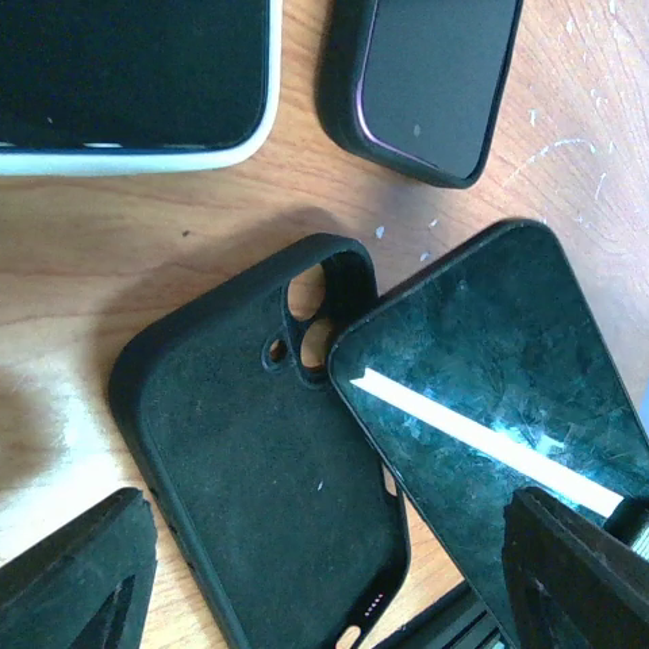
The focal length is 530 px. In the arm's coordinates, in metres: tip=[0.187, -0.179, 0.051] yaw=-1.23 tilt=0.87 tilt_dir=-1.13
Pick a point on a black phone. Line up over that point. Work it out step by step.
Black phone: pixel (414, 70)
Spot straight below the gripper: (193, 441)
Error right in the image: about 0.071 m
Error up in the image: about 0.080 m
Image right, in the arm's axes = (cos(yaw), sin(yaw)) = (cos(-1.23), sin(-1.23)) = (0.334, -0.942)
Image up, in the arm's axes = (-sin(yaw), cos(yaw)) = (0.942, 0.334)
Move = error right * image right + error up * image up = 0.071 * (0.334, -0.942) + 0.080 * (0.942, 0.334) = (0.099, -0.040) m
New position = tip + move = (0.187, -0.179) + (0.099, -0.040) = (0.286, -0.219) m
Length of the move = sqrt(0.099^2 + (-0.040)^2) = 0.107 m
Lined up before the move (within 0.02 m)? 0.107 >= 0.02, so no
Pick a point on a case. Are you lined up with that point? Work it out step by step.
Case: pixel (261, 469)
Spot straight below the gripper: (193, 441)
Error right in the image: about 0.020 m
Error up in the image: about -0.019 m
Image right, in the arm's axes = (cos(yaw), sin(yaw)) = (cos(-1.23), sin(-1.23)) = (0.334, -0.942)
Image up, in the arm's axes = (-sin(yaw), cos(yaw)) = (0.942, 0.334)
Move = error right * image right + error up * image up = 0.020 * (0.334, -0.942) + (-0.019) * (0.942, 0.334) = (-0.011, -0.025) m
New position = tip + move = (0.187, -0.179) + (-0.011, -0.025) = (0.176, -0.204) m
Length of the move = sqrt((-0.011)^2 + (-0.025)^2) = 0.027 m
Lined up (within 0.02 m)? 0.027 >= 0.02, so no
